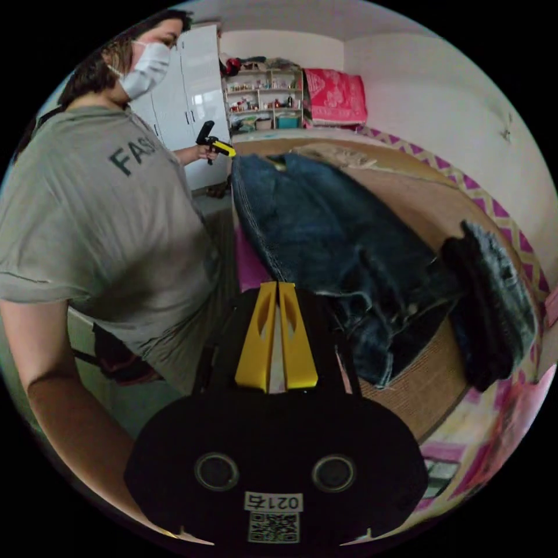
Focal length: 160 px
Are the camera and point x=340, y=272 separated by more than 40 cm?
No

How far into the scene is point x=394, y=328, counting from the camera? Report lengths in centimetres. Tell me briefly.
Point x=394, y=328 has a depth from the camera of 23.6 cm.

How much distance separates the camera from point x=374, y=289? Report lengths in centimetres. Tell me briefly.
The distance between the lens and point x=374, y=289 is 28.1 cm.

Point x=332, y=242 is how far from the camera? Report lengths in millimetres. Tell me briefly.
The z-distance from the camera to point x=332, y=242 is 368 mm.

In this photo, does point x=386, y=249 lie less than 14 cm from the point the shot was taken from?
No

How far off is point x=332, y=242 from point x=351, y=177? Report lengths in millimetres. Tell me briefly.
Straight-line distance, point x=351, y=177 to point x=332, y=242: 486 mm.

